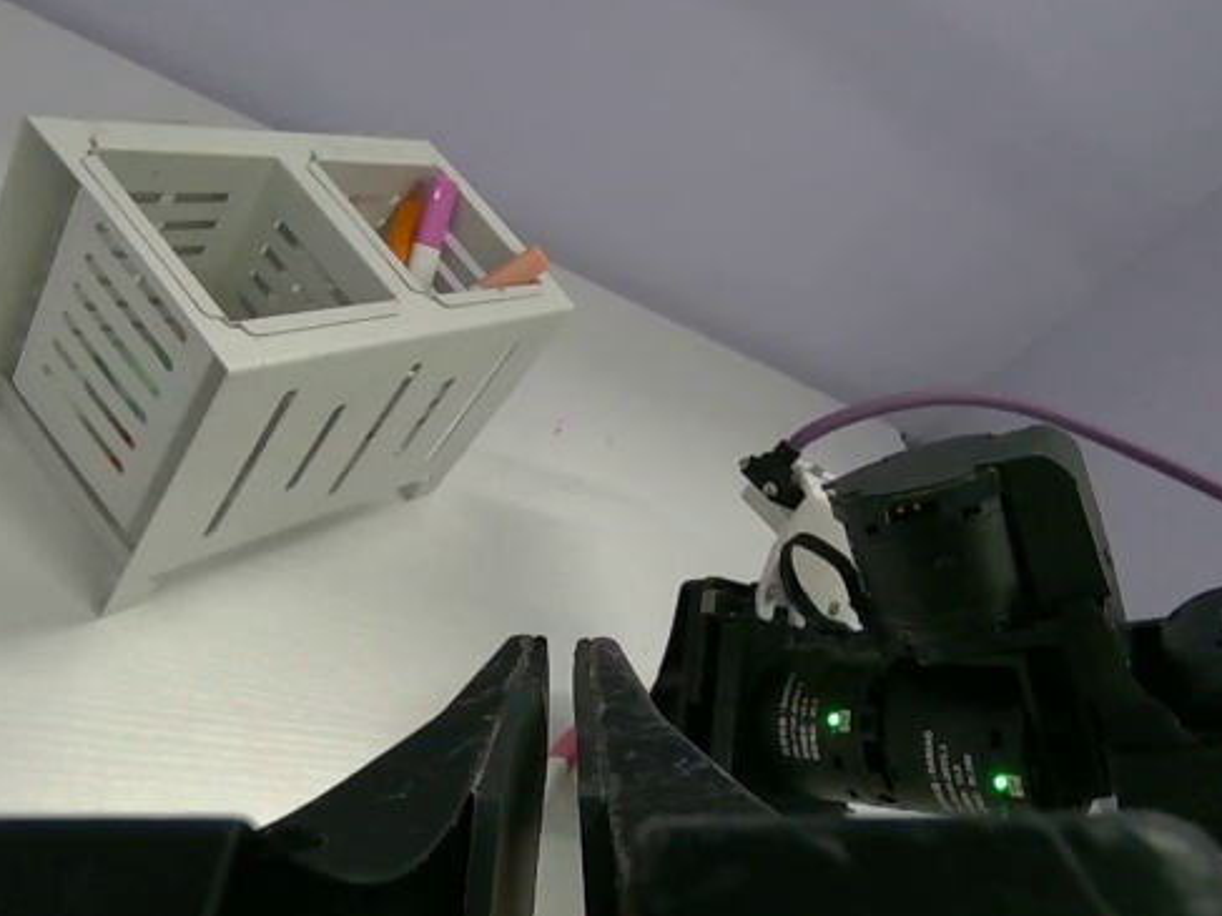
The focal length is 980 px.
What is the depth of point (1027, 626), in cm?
28.7
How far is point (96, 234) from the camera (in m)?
0.299
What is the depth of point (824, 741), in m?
0.335
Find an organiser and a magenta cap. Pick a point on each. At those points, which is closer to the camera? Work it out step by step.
Organiser: at (201, 332), depth ≈ 28.3 cm
Magenta cap: at (442, 191), depth ≈ 42.3 cm
Depths: 28.3 < 42.3
Closer to the camera: organiser
